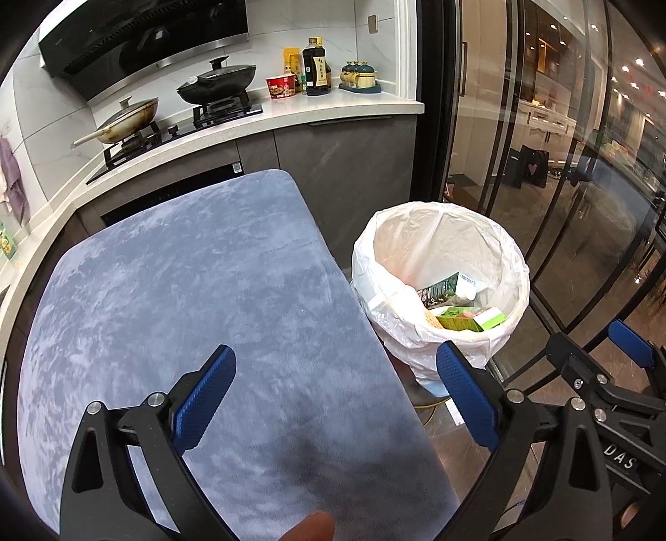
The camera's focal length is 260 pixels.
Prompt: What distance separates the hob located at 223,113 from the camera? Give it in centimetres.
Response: 76 cm

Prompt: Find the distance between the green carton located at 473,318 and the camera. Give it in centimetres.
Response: 28 cm

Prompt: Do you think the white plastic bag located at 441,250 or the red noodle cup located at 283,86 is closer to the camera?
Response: the white plastic bag

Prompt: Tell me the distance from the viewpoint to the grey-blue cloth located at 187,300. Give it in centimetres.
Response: 29 cm

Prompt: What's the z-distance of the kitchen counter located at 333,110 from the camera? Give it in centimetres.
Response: 68 cm

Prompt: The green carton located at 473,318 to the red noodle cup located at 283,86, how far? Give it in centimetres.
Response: 109 cm

